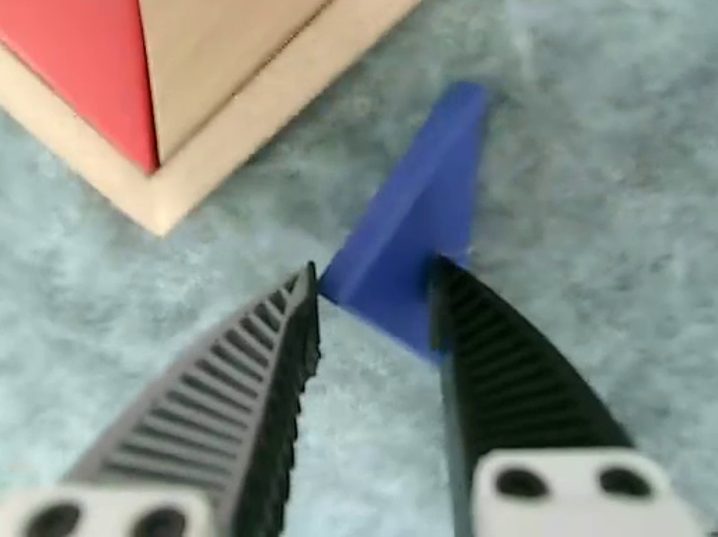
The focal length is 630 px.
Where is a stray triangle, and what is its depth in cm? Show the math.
Location: (408, 219)
Opposite edges: (377, 326), (443, 94)
Size in pixels = sqrt((443 - 377)**2 + (326 - 94)**2) = 241 px
Real size ~ 4.7 cm
Distance = focal length * real size / size in pixels = 630 * 4.7 / 241 = 12.3 cm
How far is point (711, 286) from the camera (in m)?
0.139
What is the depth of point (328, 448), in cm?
15.8
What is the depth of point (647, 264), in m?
0.137
